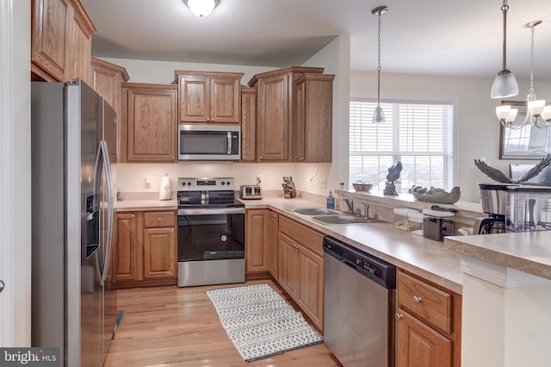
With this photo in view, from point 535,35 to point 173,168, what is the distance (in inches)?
166

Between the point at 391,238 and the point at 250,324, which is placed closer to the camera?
the point at 391,238

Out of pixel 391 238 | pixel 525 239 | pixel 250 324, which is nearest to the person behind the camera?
pixel 525 239

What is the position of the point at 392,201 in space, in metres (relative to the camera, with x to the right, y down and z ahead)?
(0.86, 0.13, 2.59)

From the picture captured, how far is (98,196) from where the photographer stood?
198 cm

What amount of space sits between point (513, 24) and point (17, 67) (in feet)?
13.0

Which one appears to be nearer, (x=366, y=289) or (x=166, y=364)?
(x=366, y=289)

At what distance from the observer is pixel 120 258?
3.56 m

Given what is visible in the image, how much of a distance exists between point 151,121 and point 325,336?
9.48ft

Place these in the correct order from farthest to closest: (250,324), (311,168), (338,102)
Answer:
(311,168), (338,102), (250,324)

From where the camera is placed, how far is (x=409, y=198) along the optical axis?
262 cm

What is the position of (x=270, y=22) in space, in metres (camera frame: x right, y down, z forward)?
(-0.04, -1.46, 3.20)

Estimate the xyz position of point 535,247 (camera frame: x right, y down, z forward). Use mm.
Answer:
(701, 173, 947)

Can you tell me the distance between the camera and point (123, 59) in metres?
4.24

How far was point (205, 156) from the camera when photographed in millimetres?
4047

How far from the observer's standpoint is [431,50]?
404 cm

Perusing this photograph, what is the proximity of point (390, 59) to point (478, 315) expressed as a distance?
397 cm

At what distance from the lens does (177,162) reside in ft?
13.4

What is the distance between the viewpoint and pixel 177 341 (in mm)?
2562

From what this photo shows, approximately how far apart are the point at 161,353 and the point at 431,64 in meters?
4.52

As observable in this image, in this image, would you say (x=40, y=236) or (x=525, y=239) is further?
(x=40, y=236)

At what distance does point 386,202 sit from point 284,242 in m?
1.12

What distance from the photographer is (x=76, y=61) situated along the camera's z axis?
88.0 inches
